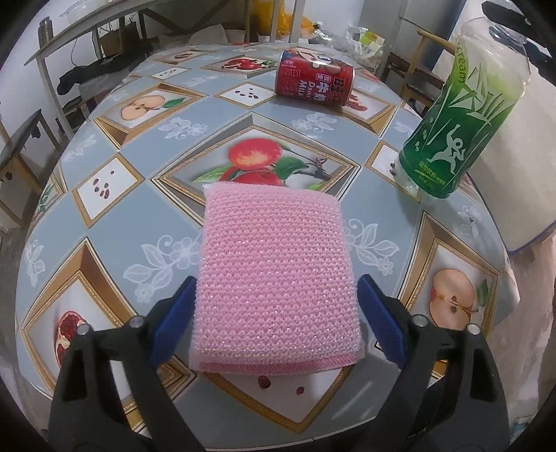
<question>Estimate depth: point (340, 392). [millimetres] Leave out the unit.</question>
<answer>91</answer>
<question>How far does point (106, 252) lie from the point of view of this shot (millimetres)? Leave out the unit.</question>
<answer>118</answer>
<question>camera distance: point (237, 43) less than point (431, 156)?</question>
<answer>no</answer>
